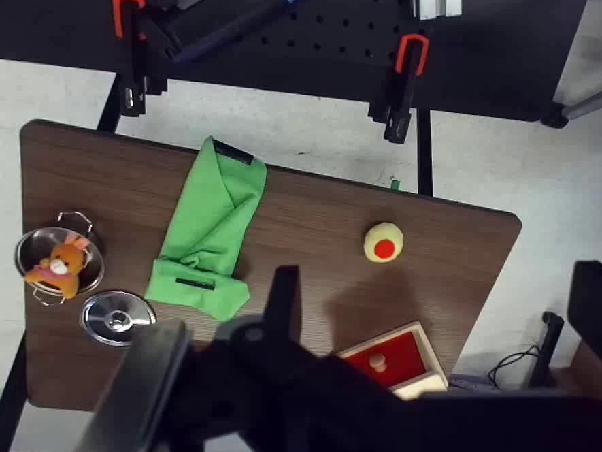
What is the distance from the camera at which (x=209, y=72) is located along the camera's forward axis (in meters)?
0.548

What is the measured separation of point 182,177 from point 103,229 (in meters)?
0.123

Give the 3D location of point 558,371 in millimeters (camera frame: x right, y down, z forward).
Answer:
(906, 514, 1672)

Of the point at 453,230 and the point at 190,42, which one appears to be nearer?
the point at 190,42

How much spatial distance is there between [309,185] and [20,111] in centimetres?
96.3

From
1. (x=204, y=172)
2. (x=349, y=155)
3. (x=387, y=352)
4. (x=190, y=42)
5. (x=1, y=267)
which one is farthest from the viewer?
(x=1, y=267)

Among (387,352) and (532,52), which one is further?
(387,352)

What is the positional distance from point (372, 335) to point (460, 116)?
748 millimetres

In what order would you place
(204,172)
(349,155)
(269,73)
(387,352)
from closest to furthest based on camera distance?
(269,73) → (204,172) → (387,352) → (349,155)

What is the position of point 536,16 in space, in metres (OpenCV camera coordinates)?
(0.252, -0.225, 0.513)

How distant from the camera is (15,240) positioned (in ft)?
4.753

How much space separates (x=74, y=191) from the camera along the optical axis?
62.4cm

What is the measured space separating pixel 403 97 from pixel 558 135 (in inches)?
38.30

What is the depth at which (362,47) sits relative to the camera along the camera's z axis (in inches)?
20.81

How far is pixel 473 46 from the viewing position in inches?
20.78

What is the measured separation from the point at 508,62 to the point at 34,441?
2.015 m

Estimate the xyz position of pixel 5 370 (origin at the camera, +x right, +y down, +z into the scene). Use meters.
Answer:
(-0.919, 0.455, 1.681)

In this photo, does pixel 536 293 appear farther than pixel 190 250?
Yes

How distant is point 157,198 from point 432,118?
84.6 cm

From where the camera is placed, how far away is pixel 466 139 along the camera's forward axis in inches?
50.57

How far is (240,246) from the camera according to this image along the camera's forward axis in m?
0.651

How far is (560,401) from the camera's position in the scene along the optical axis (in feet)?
0.262

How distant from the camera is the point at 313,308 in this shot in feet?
2.341
